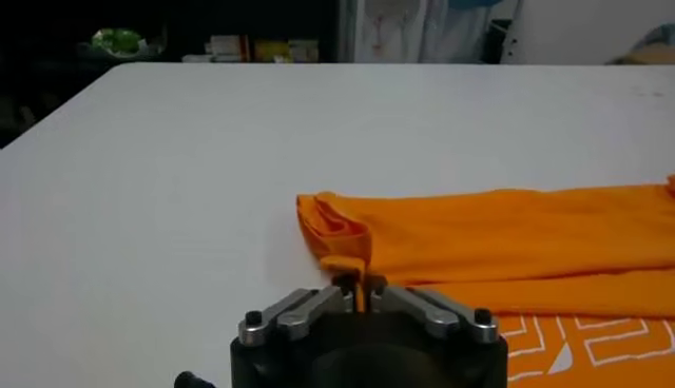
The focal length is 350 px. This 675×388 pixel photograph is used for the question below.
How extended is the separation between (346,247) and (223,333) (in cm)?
10.0

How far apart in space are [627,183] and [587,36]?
2.15 metres

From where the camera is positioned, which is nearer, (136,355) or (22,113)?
(136,355)

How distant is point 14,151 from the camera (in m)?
0.34

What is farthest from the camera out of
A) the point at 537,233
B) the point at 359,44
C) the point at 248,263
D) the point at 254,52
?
the point at 254,52

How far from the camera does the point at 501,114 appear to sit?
1.494 feet

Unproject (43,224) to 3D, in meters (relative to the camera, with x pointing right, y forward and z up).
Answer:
(-0.227, 0.262, -0.020)

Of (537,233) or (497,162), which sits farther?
(497,162)

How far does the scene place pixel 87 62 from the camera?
1537mm

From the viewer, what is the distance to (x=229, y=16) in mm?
1683

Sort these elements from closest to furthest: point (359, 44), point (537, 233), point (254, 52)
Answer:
point (537, 233) → point (359, 44) → point (254, 52)

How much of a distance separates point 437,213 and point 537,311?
0.10 m

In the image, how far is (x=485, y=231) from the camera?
0.27 m

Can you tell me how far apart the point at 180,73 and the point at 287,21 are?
1.36m

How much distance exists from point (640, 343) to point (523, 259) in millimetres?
79

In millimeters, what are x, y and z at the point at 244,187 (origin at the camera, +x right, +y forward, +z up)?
(-86, 309, 9)

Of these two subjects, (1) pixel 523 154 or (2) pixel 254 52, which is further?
(2) pixel 254 52

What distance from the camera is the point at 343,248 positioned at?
254 millimetres

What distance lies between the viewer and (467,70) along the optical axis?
24.01 inches

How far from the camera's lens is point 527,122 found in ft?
1.44

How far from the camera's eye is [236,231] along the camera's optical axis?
10.36 inches

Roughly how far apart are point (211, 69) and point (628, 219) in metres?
0.57

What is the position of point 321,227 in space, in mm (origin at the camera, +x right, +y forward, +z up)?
(-15, 258, -22)
